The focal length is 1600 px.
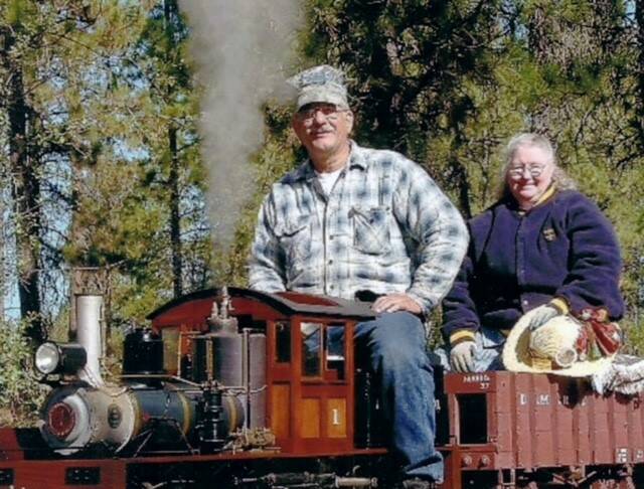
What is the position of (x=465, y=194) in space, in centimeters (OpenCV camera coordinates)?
(137, -48, 1529)

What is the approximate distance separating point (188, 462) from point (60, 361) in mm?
710

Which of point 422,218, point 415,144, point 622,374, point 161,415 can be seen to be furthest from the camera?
point 415,144

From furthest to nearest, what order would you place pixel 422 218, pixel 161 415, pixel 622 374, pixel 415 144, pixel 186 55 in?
pixel 186 55, pixel 415 144, pixel 622 374, pixel 422 218, pixel 161 415

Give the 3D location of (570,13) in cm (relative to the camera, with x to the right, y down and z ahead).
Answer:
(216, -201, 1394)

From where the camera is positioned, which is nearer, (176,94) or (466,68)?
(466,68)

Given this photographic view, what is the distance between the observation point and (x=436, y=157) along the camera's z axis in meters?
14.6

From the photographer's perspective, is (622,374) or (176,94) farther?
(176,94)

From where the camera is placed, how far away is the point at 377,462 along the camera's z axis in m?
7.93

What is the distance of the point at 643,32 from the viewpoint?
48.0 ft

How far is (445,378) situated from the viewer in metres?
8.82

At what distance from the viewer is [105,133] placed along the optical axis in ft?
64.6

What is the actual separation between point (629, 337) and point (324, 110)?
44.9 ft

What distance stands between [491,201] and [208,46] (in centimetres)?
445

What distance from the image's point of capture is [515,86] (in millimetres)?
14023

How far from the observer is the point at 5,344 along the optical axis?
1616 cm

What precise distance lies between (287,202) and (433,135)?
21.2ft

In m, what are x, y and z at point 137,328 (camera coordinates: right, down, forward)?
(-0.88, 0.40, 7.62)

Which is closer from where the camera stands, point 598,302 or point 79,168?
point 598,302

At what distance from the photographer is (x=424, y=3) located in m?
14.1

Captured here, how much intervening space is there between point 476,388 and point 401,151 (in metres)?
5.92

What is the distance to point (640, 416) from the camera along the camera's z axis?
34.1 ft

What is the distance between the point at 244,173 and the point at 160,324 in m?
9.04
